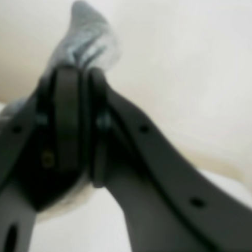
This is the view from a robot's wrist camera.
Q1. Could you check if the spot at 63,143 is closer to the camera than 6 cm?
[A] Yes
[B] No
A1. B

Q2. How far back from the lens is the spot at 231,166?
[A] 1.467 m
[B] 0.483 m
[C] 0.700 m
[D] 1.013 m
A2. C

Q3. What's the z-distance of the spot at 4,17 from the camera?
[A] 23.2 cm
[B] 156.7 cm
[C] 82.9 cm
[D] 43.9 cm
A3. D

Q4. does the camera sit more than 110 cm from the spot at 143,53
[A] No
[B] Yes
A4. A

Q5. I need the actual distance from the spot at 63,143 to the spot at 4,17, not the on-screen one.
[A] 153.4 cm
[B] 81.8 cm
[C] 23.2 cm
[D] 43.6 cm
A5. D

